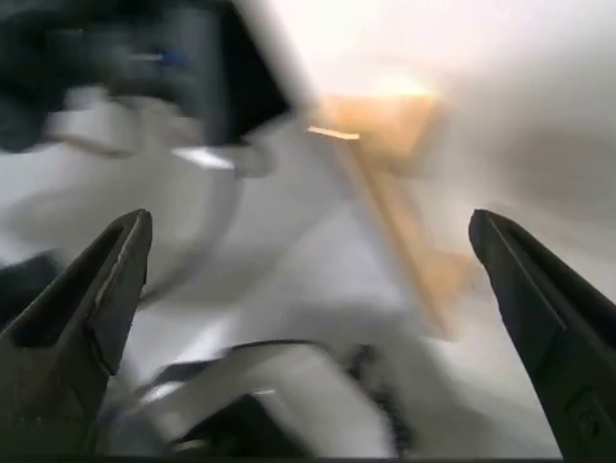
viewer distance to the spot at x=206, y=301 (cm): 105.5
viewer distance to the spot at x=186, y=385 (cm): 84.4
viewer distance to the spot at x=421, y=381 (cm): 75.0
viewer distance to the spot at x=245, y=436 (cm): 78.1
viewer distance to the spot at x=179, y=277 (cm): 95.3
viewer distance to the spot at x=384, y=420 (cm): 72.4
